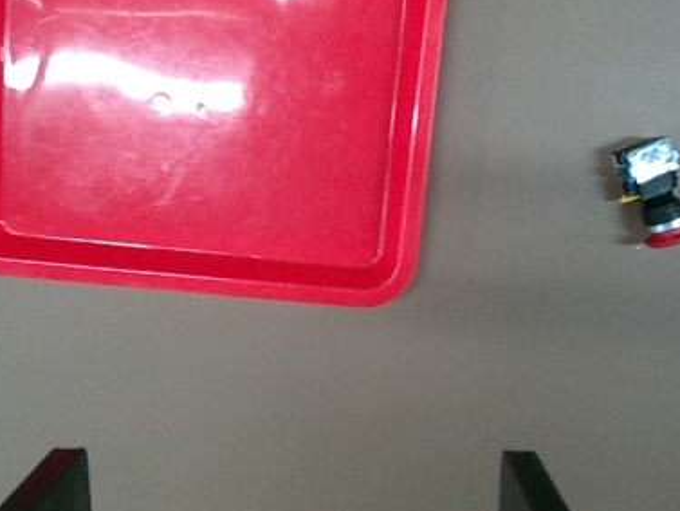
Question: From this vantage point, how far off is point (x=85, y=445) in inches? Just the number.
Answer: 21.7

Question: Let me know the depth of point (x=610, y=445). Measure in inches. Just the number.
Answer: 22.4

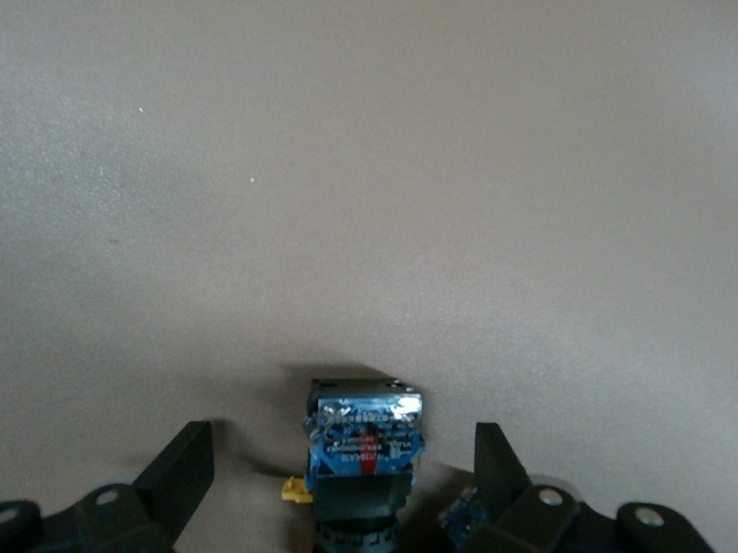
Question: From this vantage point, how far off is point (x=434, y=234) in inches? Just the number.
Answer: 6.6

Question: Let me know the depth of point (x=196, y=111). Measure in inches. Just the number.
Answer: 5.9

